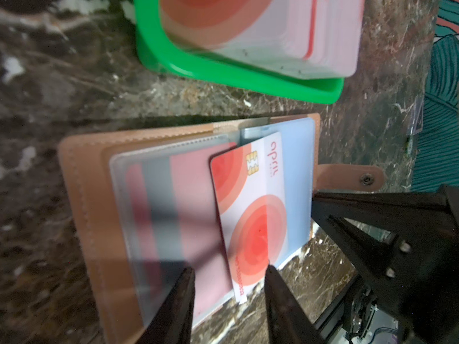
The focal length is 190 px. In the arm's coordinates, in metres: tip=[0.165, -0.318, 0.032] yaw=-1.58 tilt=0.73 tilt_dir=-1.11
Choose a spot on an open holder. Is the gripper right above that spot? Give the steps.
Open holder: pixel (89, 193)
Where the gripper would land: (214, 264)
Gap right in the picture ≈ -0.050 m
Gap up in the picture ≈ 0.046 m
Picture right, in the arm's axes = (cos(yaw), sin(yaw)) = (cos(-1.58), sin(-1.58)) = (-0.009, -1.000)
Picture up, in the arm's axes = (-sin(yaw), cos(yaw)) = (1.000, -0.009)
Move = gap right × picture right + gap up × picture up = -0.050 × (-0.009, -1.000) + 0.046 × (1.000, -0.009) = (0.046, 0.050) m
Goal = tip + move = (0.165, -0.318) + (0.046, 0.050) = (0.211, -0.268) m
Distance to move = √(0.046² + 0.050²) = 0.068 m
Lined up (within 0.02 m)? 0.068 ≥ 0.02, so no
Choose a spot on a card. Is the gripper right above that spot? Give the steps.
Card: pixel (251, 215)
Where the gripper would land: (214, 264)
Gap right in the picture ≈ 0.023 m
Gap up in the picture ≈ 0.021 m
Picture right, in the arm's axes = (cos(yaw), sin(yaw)) = (cos(-1.58), sin(-1.58)) = (-0.009, -1.000)
Picture up, in the arm's axes = (-sin(yaw), cos(yaw)) = (1.000, -0.009)
Move = gap right × picture right + gap up × picture up = 0.023 × (-0.009, -1.000) + 0.021 × (1.000, -0.009) = (0.021, -0.023) m
Goal = tip + move = (0.165, -0.318) + (0.021, -0.023) = (0.186, -0.341) m
Distance to move = √(0.021² + (-0.023)²) = 0.031 m
Lined up (within 0.02 m)? 0.031 ≥ 0.02, so no
